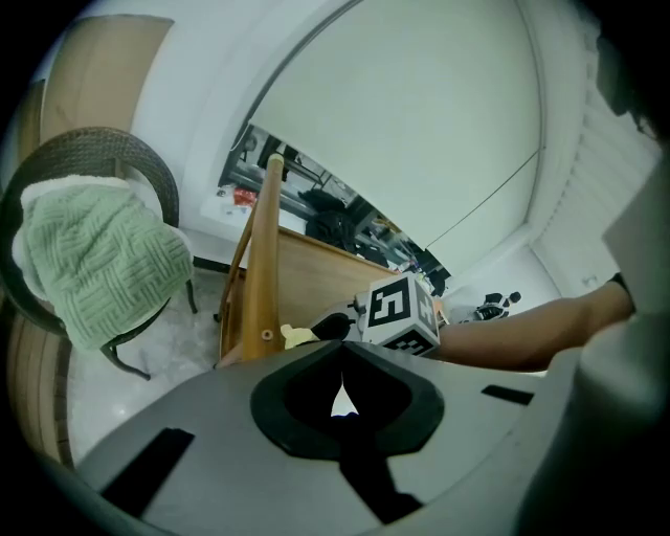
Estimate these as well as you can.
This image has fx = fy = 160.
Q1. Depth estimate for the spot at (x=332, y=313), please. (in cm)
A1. 24.1 cm

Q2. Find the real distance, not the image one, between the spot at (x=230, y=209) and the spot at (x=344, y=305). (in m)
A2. 0.723 m

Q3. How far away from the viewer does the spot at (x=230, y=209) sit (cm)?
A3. 63.7 cm

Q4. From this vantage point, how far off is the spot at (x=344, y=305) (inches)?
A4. 9.6 in

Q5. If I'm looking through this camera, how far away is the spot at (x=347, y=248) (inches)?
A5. 42.1 in

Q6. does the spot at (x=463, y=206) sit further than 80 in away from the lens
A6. no

